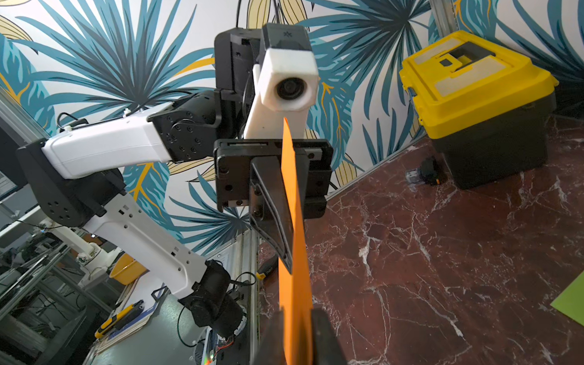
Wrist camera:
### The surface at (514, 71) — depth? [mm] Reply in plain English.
371 mm.

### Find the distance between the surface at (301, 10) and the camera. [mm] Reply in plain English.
Somewhere near 617 mm.

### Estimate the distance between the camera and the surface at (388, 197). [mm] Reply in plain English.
Around 599 mm.

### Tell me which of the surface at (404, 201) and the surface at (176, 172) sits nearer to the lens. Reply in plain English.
Looks like the surface at (404, 201).

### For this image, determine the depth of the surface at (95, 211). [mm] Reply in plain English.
The surface at (95, 211) sits about 389 mm away.

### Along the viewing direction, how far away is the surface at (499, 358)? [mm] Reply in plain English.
Looks like 299 mm.

